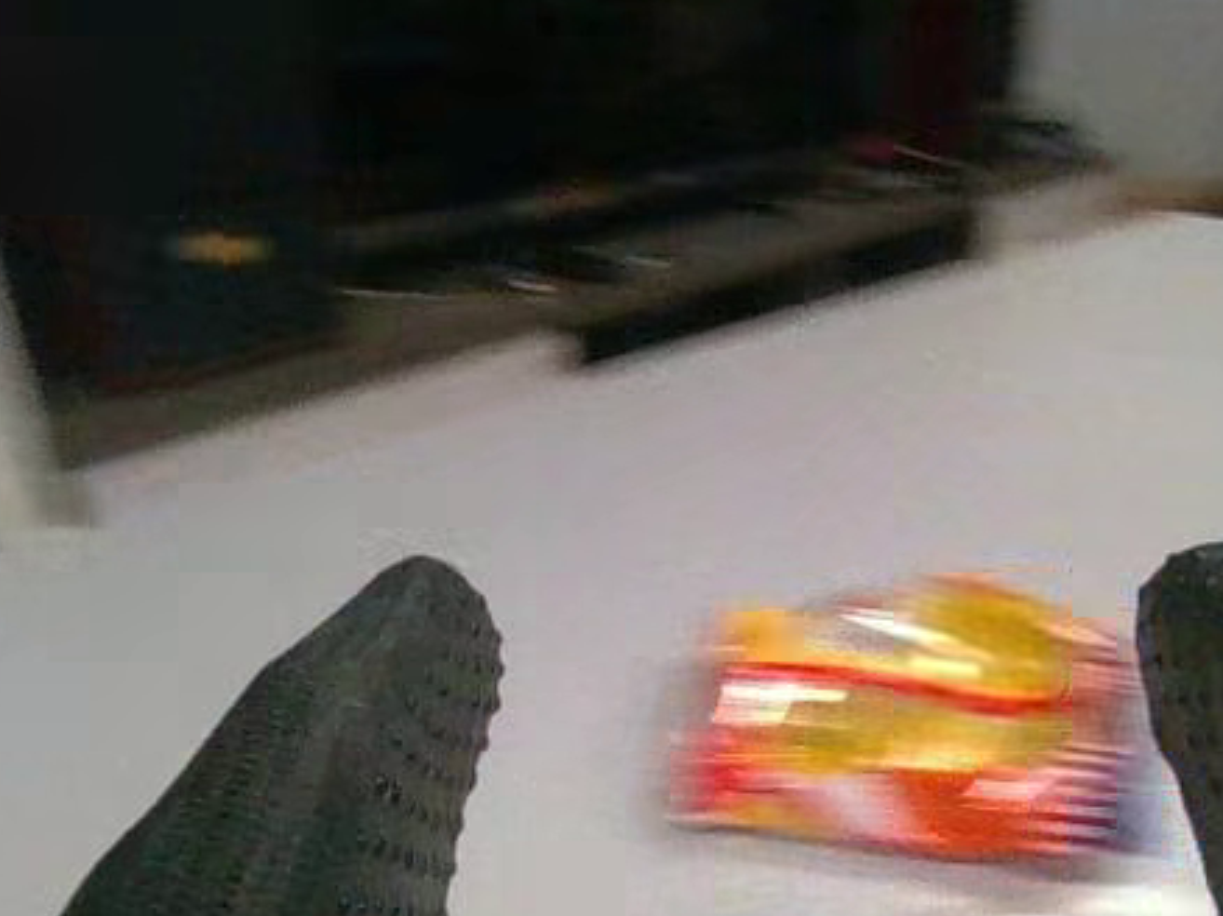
<question>Would the snack packet make it through a 5.5 cm-wide passage? Answer in JSON.</question>
<answer>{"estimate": false}</answer>
<question>Say the depth of the snack packet. Answer in cm. A rough figure will do. Answer in JSON.</question>
<answer>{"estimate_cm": 25}</answer>
